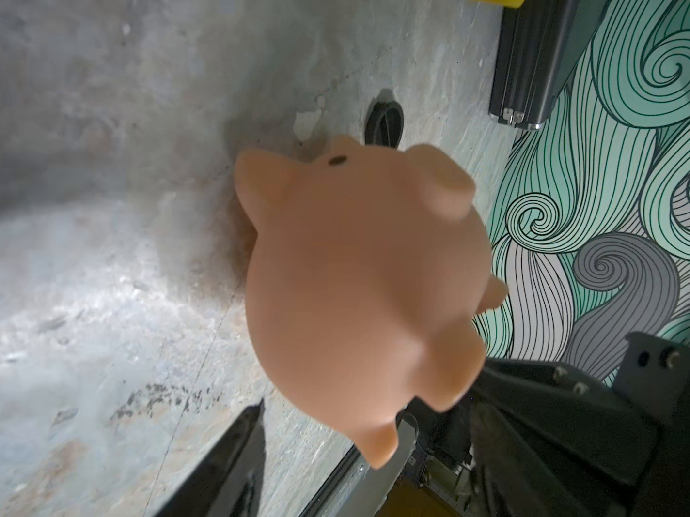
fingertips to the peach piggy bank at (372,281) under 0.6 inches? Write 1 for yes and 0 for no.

0

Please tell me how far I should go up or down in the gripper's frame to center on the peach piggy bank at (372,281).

1.0 inches up

